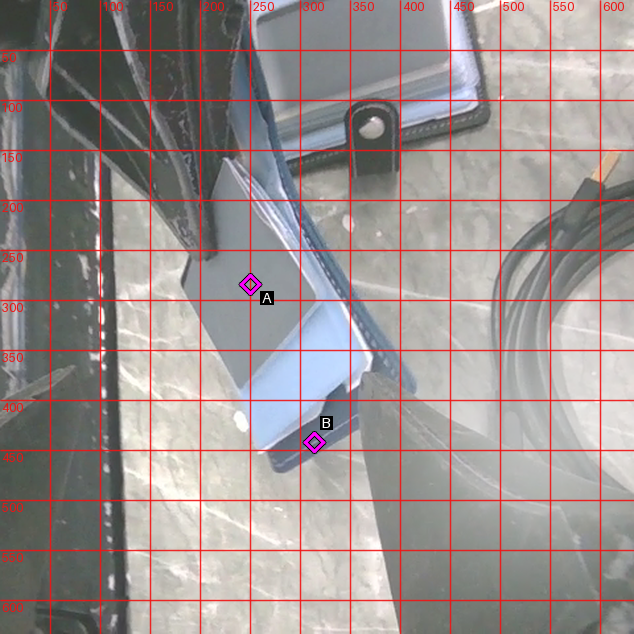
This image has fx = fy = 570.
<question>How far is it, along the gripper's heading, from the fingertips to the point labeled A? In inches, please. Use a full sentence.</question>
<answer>Ignoring sideways offset, the point labeled A is ahead of the fingertips along the gripper's axis by 2 in.</answer>
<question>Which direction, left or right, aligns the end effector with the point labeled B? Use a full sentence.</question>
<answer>To line up with the point labeled B, the gripper must shift right.</answer>
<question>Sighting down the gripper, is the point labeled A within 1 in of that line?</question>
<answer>Yes.</answer>
